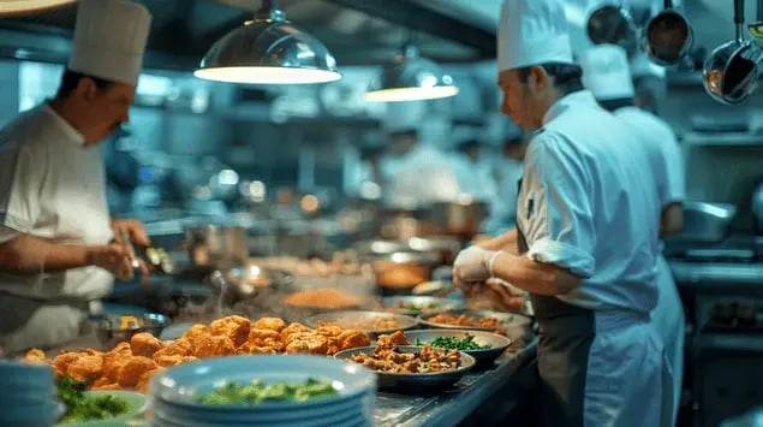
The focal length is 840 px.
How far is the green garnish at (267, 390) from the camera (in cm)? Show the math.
Edge pixels: (198, 396), (338, 391)
True span ≈ 28.9 cm
Span in the image = √((338 - 198)² + (396 - 391)²) = 140 px
Distance from the camera = focal length · true span / span in the image = 840 · 28.9 / 140 = 173.4 cm
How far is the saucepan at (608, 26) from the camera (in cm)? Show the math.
Edge pixels: (590, 13), (634, 52)
True span ≈ 34.0 cm
Span in the image = √((634 - 590)² + (52 - 13)²) = 59 px
Distance from the camera = focal length · true span / span in the image = 840 · 34.0 / 59 = 484.1 cm
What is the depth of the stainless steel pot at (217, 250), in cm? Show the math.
Edge pixels: (185, 246), (247, 246)
True span ≈ 34.4 cm
Span in the image = 247 - 185 = 62 px
Distance from the camera = focal length · true span / span in the image = 840 · 34.4 / 62 = 466.1 cm
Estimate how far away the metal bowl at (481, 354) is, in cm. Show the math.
Edge pixels: (405, 331), (501, 355)
True span ≈ 35.4 cm
Span in the image = √((501 - 405)² + (355 - 331)²) = 99 px
Distance from the camera = focal length · true span / span in the image = 840 · 35.4 / 99 = 300.4 cm
